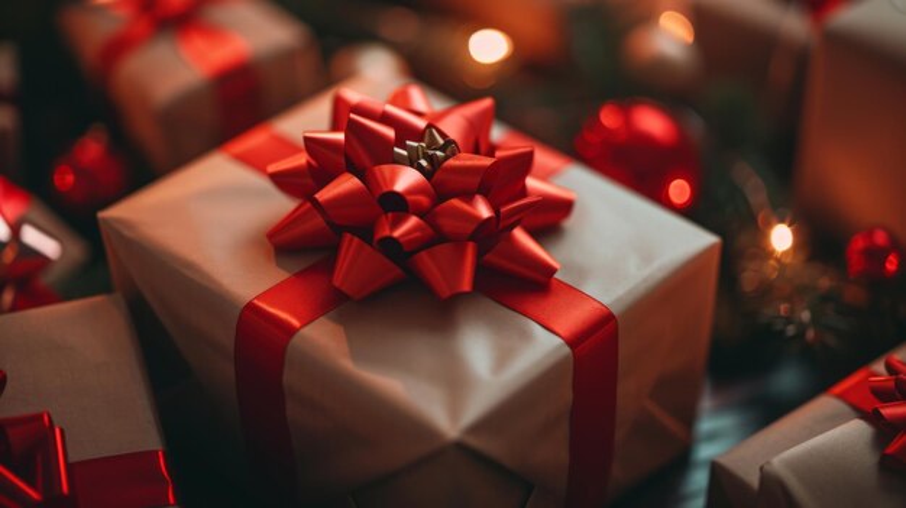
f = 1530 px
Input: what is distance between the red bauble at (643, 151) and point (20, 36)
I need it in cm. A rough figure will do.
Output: 33 centimeters.
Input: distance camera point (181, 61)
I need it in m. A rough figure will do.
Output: 0.72 meters.
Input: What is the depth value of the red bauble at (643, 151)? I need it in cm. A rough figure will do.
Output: 69 centimeters.
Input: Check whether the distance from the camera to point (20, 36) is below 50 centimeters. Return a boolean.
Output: False
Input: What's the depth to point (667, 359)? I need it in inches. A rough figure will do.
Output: 24 inches.
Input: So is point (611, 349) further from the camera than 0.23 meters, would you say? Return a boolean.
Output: True
